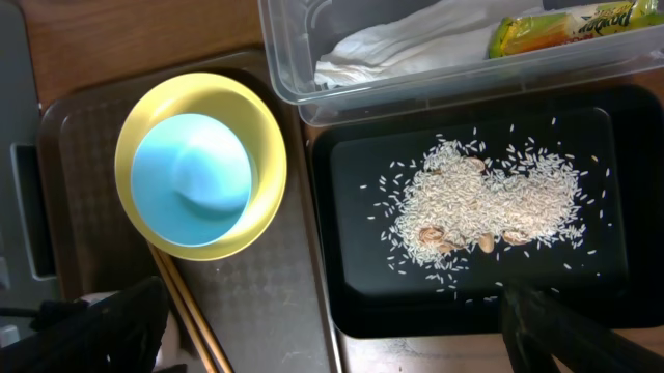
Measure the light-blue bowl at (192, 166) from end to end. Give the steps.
Real size ≈ 12.1 cm
Edges: (191, 114), (191, 246)
Size in the image = 246 - 114 = 132 px
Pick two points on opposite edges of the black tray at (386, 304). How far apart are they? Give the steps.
Real size ≈ 20.1 cm
Edges: (486, 103), (495, 332)
Size in the image = √((495 - 486)² + (332 - 103)²) = 229 px
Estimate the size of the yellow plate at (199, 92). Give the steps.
Real size ≈ 18.6 cm
Edges: (200, 73), (200, 259)
Size in the image = 259 - 73 = 186 px
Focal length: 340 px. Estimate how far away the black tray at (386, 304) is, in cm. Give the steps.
Distance from the camera = focal length × real size / size in the image = 340 × 20.1 / 229 = 29.8 cm
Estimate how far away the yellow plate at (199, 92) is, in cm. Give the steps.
Distance from the camera = focal length × real size / size in the image = 340 × 18.6 / 186 = 34.0 cm
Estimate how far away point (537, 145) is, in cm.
29.7
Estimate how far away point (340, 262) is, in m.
0.330
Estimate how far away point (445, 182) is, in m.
0.306
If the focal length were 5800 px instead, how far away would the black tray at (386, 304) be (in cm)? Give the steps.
Distance from the camera = focal length × real size / size in the image = 5800 × 20.1 / 229 = 509.1 cm
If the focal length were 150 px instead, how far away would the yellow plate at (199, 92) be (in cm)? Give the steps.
Distance from the camera = focal length × real size / size in the image = 150 × 18.6 / 186 = 15.0 cm
